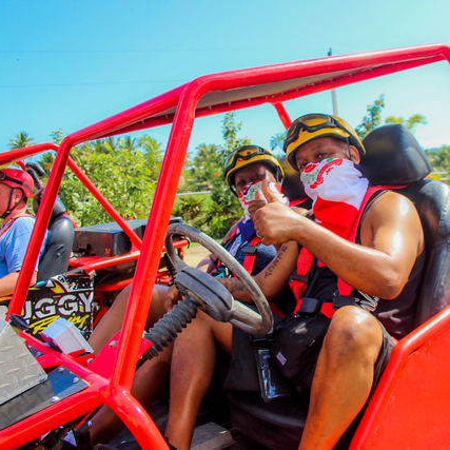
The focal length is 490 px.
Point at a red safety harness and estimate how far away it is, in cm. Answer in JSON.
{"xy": [312, 262], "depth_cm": 166.2}
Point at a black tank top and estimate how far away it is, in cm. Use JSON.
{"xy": [385, 308], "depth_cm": 148.0}
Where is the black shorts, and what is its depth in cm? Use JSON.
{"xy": [308, 364], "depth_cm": 139.4}
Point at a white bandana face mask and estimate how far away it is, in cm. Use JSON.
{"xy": [335, 193], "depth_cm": 156.8}
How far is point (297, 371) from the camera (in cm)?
139.1
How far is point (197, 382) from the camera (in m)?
1.46
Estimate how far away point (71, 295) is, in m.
2.37
